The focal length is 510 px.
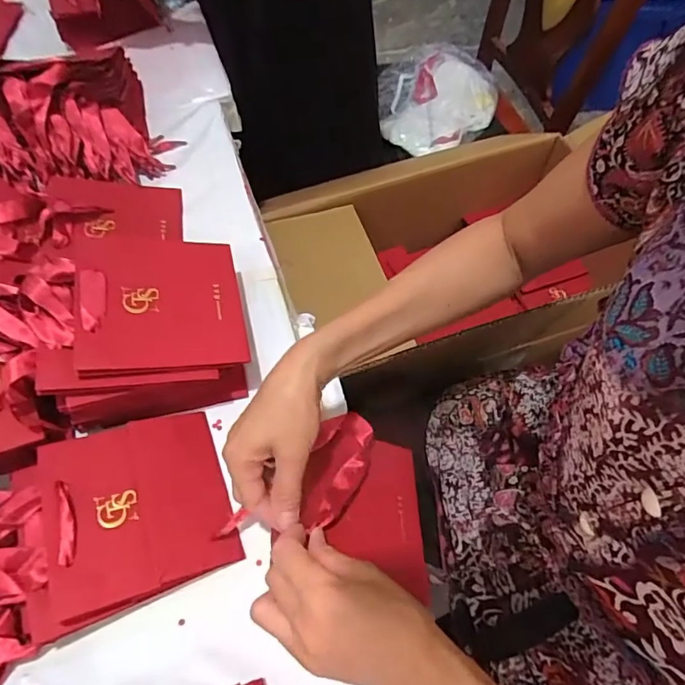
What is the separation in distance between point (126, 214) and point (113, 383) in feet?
0.805

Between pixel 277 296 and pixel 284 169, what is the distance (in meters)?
0.584

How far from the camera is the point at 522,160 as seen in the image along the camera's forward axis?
3.006 ft

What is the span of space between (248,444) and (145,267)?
0.688 feet

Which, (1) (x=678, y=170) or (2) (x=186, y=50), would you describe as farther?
(2) (x=186, y=50)

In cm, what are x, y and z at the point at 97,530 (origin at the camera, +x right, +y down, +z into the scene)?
(-19.4, 14.8, 39.9)

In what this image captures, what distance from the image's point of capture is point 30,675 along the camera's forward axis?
38.8 cm

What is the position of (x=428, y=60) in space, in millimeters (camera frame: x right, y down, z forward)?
(200, -654, 1172)

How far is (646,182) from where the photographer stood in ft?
0.940

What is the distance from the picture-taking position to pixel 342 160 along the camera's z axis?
1.076 metres

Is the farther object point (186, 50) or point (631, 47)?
point (631, 47)

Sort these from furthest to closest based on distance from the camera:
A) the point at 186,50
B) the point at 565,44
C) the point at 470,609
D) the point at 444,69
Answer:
the point at 444,69 → the point at 565,44 → the point at 186,50 → the point at 470,609

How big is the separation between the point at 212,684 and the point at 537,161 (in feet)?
3.025

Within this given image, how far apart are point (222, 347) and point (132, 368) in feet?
0.250

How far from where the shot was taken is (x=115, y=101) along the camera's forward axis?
24.24 inches

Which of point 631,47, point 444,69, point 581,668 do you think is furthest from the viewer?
point 631,47

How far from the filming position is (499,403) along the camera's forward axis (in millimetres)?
565

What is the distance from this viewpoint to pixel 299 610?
12.12 inches

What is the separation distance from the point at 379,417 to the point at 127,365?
38.3 cm

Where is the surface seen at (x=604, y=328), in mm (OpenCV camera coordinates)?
(137, -7, 264)

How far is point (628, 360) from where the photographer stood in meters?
0.242

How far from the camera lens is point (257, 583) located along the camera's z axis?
41.3 cm

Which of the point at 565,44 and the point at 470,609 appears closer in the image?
the point at 470,609
